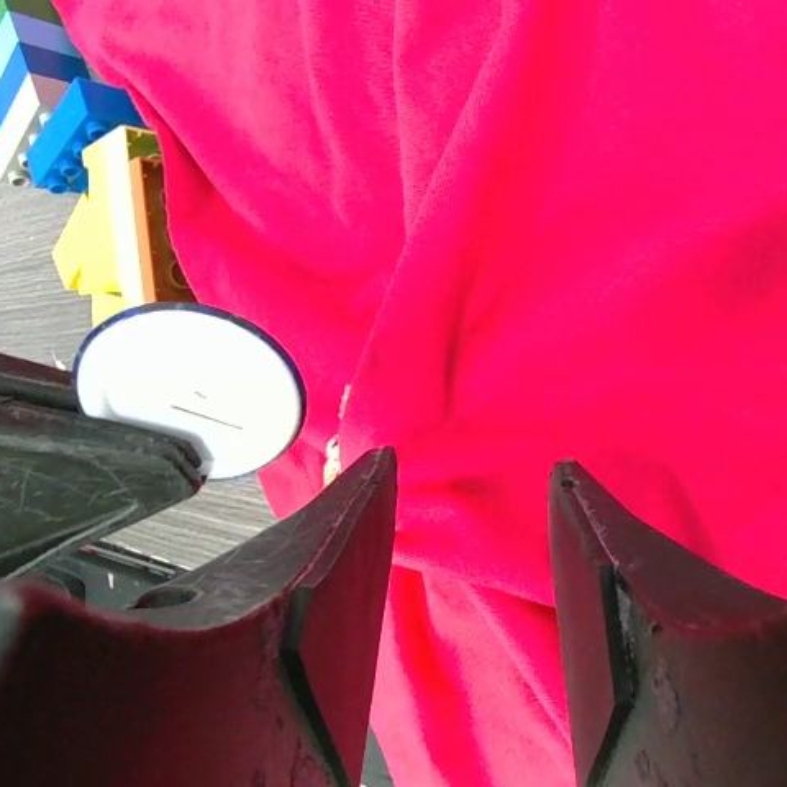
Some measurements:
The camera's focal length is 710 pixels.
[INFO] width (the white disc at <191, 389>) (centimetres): 4
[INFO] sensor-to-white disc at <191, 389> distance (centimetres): 14
